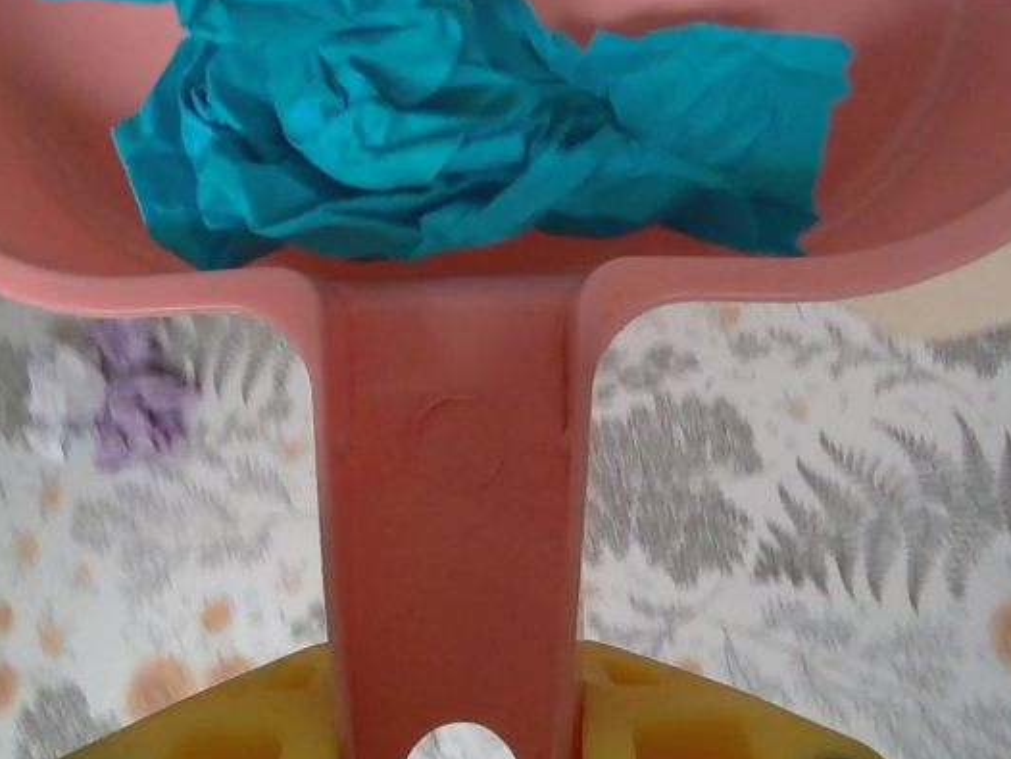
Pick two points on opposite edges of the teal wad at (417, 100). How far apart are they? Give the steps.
Physical span ≈ 9.4 cm
Endpoints: (147, 100), (838, 100)
Span in pixels = 838 − 147 = 691 px
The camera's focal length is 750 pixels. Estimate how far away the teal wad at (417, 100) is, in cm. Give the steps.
Distance = focal length × physical span / span in pixels = 750 × 9.4 / 691 = 10.2 cm
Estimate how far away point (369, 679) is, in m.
0.074
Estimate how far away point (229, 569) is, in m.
0.439
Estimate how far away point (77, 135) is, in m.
0.107
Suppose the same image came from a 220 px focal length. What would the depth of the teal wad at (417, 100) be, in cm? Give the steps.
Distance = focal length × physical span / span in pixels = 220 × 9.4 / 691 = 3.0 cm
